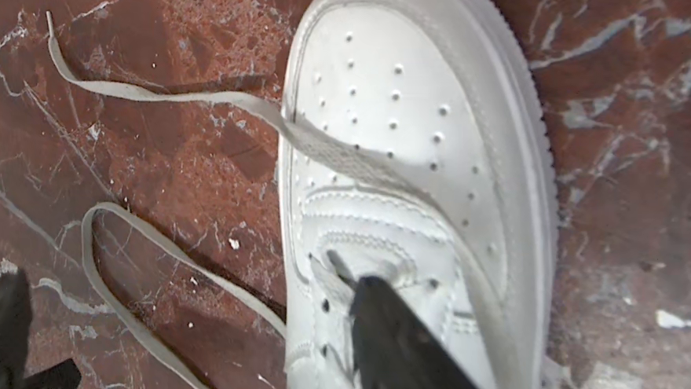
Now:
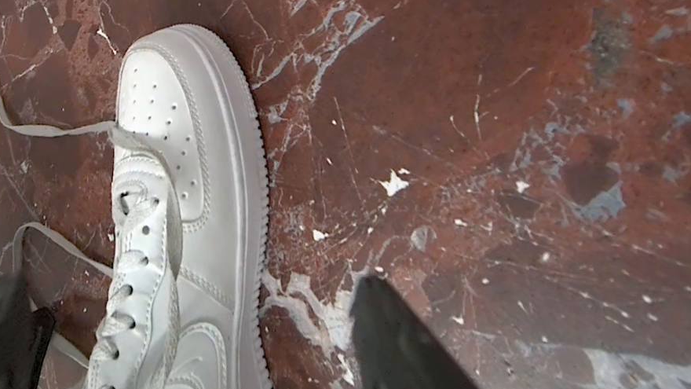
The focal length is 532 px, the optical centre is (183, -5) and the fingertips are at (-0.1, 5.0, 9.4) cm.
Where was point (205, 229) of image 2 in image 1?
[510, 316]
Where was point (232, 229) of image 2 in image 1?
[533, 308]
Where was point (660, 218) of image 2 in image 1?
out of view
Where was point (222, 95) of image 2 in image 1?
[511, 87]
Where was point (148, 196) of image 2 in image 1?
[417, 276]
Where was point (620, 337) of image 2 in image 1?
out of view
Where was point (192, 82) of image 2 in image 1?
[469, 67]
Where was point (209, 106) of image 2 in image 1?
[497, 109]
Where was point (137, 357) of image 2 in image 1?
out of view
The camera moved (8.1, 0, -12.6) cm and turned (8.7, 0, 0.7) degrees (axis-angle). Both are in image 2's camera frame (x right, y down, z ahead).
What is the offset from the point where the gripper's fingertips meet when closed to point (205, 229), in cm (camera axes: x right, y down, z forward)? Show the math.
Same point in image 1: (510, 316)
Lens distortion: small
With the camera's turn undone = (510, 316) rotated by (-8.7, 0, -0.7) degrees = (552, 434)
Shift in x = 552 − 205 = 347 px
Pixels from centre = 552 − 183 = 369 px
Depth = (focal length × move right − pixels from centre × move ahead) / shift = (532 × 8.1 − 369 × (-12.6)) / 347 = (4309.2 − (-4649.4)) / 347 = 8958.6 / 347 = 25.8 cm
Right of the camera ≈ 1.1 cm
Down from the camera ≈ 10.6 cm
Offset = (right, down, depth) − fingertips = (1.1, 10.6, 25.8) − (-0.1, 5.0, 9.4) = (1.2, 5.6, 16.4) cm
Would closing now pinch that exact spot? no
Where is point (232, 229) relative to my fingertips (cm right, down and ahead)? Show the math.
Same point in image 1: (533, 308)
Lens distortion: small
With the camera's turn undone = (533, 308) rotated by (-8.7, 0, -0.7) degrees = (577, 423)
Shift in x = 577 − 232 = 345 px
Pixels from centre = 577 − 183 = 394 px
Depth = (focal length × move right − pixels from centre × move ahead) / shift = (532 × 8.1 − 394 × (-12.6)) / 345 = (4309.2 − (-4964.4)) / 345 = 9273.6 / 345 = 26.9 cm
Right of the camera ≈ 2.4 cm
Down from the camera ≈ 11.0 cm
Offset = (right, down, depth) − fingertips = (2.4, 11.0, 26.9) − (-0.1, 5.0, 9.4) = (2.5, 6.0, 17.5) cm
Would closing now pinch that exact spot? no
